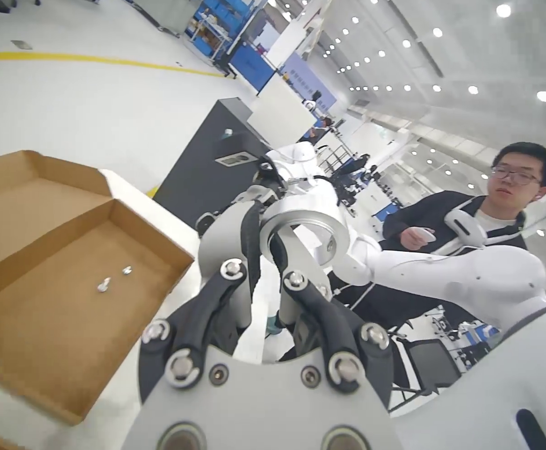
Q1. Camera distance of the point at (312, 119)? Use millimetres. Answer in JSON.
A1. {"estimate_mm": 1036}

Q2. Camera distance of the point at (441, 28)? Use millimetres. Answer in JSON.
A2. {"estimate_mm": 4678}

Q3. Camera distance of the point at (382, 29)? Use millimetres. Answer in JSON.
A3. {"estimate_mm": 5866}

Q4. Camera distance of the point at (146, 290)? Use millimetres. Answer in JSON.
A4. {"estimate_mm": 431}

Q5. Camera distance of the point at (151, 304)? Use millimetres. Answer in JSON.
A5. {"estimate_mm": 420}

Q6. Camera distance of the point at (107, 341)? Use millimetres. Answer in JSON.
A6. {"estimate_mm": 334}

